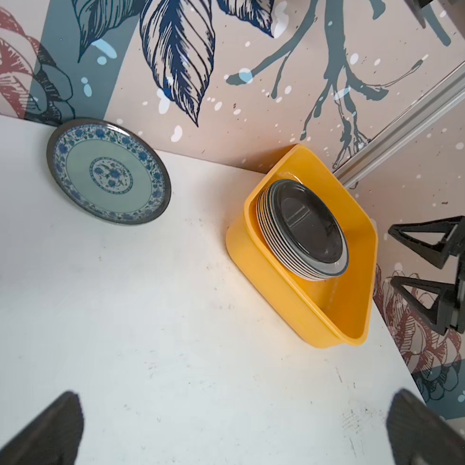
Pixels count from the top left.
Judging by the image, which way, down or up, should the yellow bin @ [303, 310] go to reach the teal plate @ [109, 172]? up
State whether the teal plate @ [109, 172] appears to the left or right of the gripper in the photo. left
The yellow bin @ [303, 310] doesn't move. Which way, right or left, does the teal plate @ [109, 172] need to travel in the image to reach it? right
